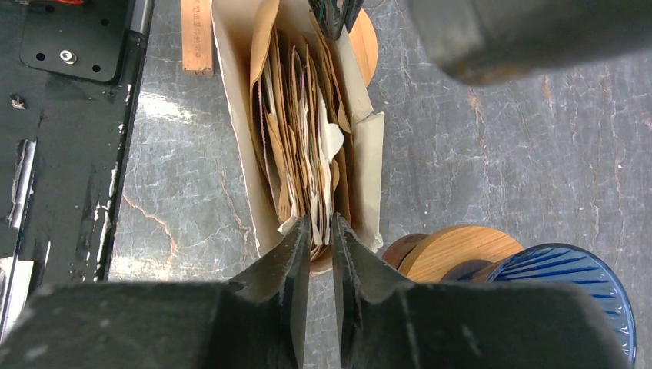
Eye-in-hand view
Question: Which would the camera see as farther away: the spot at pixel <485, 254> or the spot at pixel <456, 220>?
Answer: spot at pixel <456, 220>

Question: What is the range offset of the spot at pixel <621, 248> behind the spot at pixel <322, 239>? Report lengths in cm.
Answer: 25

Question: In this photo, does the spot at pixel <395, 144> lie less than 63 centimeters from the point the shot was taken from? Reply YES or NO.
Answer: YES.

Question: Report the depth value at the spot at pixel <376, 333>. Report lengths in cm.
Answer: 5

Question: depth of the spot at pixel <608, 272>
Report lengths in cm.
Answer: 15

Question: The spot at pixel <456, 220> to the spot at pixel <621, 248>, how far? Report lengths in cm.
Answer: 24

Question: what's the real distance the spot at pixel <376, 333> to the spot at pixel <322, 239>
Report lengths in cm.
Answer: 11

